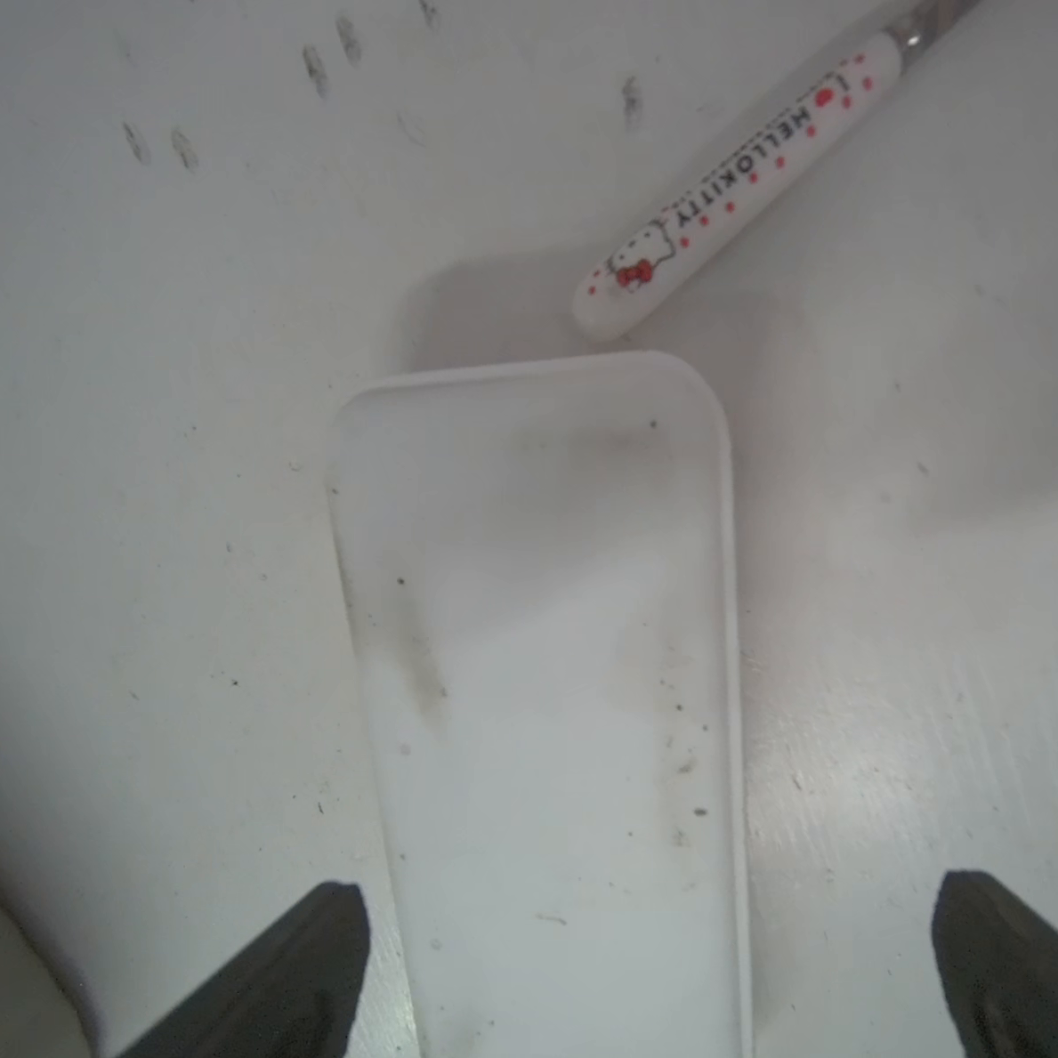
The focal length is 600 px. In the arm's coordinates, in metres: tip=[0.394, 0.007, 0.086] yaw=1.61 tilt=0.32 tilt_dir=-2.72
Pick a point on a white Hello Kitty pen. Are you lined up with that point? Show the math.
White Hello Kitty pen: at (710, 203)
Going straight down, the gripper lands at: (637, 747)
Offset right in the picture ≈ 0.015 m
Offset up in the picture ≈ 0.116 m
Picture right, in the arm's axes = (cos(yaw), sin(yaw)) = (cos(1.61), sin(1.61)) = (-0.039, 0.999)
Picture up, in the arm's axes = (-sin(yaw), cos(yaw)) = (-0.999, -0.039)
Move = offset right × picture right + offset up × picture up = 0.015 × (-0.039, 0.999) + 0.116 × (-0.999, -0.039) = (-0.116, 0.010) m
New position = tip + move = (0.394, 0.007) + (-0.116, 0.010) = (0.278, 0.017) m
Length of the move = √((-0.116)² + 0.010²) = 0.116 m
Lined up (within 0.02 m)? 0.116 ≥ 0.02, so no
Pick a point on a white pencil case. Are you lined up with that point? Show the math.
White pencil case: at (545, 646)
Going straight down, the gripper lands at: (637, 747)
Offset right in the picture ≈ -0.021 m
Offset up in the picture ≈ 0.022 m
Picture right, in the arm's axes = (cos(yaw), sin(yaw)) = (cos(1.61), sin(1.61)) = (-0.039, 0.999)
Picture up, in the arm's axes = (-sin(yaw), cos(yaw)) = (-0.999, -0.039)
Move = offset right × picture right + offset up × picture up = -0.021 × (-0.039, 0.999) + 0.022 × (-0.999, -0.039) = (-0.021, -0.022) m
New position = tip + move = (0.394, 0.007) + (-0.021, -0.022) = (0.373, -0.015) m
Length of the move = √((-0.021)² + (-0.022)²) = 0.030 m
Lined up (within 0.02 m)? 0.030 ≥ 0.02, so no
